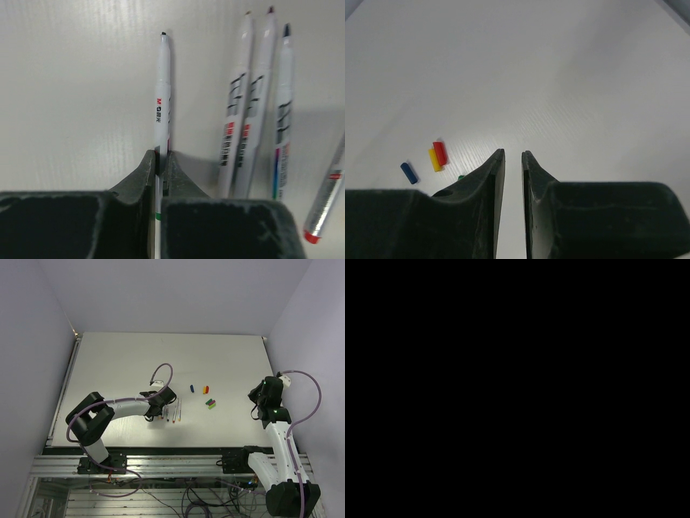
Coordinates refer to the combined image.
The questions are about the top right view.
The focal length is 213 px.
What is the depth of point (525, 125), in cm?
31.4
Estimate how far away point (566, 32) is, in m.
0.304
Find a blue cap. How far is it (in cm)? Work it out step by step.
Location: (408, 173)
Endpoints: (403, 162), (416, 183)
Span in the image = sqrt((416 - 403)^2 + (183 - 162)^2) = 25 px
True span ≈ 4.4 cm
Depth = focal length * true span / span in the image = 213 * 4.4 / 25 = 37.5 cm
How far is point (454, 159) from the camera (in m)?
0.352
